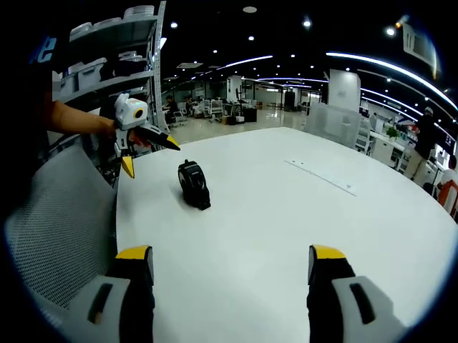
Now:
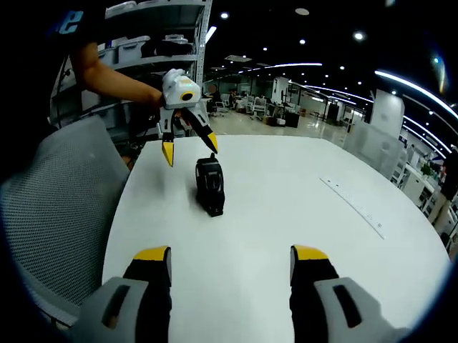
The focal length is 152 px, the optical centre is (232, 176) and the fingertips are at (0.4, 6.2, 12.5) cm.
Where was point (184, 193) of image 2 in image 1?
[172, 197]
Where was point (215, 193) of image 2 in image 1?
[200, 189]
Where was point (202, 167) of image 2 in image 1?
[185, 170]
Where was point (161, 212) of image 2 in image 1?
[155, 219]
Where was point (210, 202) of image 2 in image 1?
[197, 199]
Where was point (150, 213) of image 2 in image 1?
[146, 222]
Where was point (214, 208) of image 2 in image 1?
[202, 202]
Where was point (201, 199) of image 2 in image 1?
[188, 198]
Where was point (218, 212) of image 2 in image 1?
[207, 204]
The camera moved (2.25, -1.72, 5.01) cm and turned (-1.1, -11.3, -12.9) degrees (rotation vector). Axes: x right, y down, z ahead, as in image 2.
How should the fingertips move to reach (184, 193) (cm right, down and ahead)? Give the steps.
Same point in image 1: (172, 197)
Lens distortion: too large to triangulate
Depth ≈ 32.9 cm
Right of the camera ≈ -10.7 cm
Down from the camera ≈ 3.8 cm
From the fingertips = (right, down, depth) - fingertips = (-10.7, 3.8, 32.9) - (0.4, 6.2, 12.5) = (-11.1, -2.4, 20.4) cm
Between the fingers? no
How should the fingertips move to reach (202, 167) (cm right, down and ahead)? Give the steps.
Same point in image 1: (185, 170)
Lens distortion: too large to triangulate
Depth ≈ 27.5 cm
Right of the camera = (x - centre x) × depth / focal length = (202 - 232) × 27.5 / 152 = -5.4 cm
Down from the camera = (y - centre y) × depth / focal length = (167 - 176) × 27.5 / 152 = -1.6 cm
From the fingertips = (right, down, depth) - fingertips = (-5.4, -1.6, 27.5) - (0.4, 6.2, 12.5) = (-5.8, -7.8, 15.0) cm
Between the fingers? no
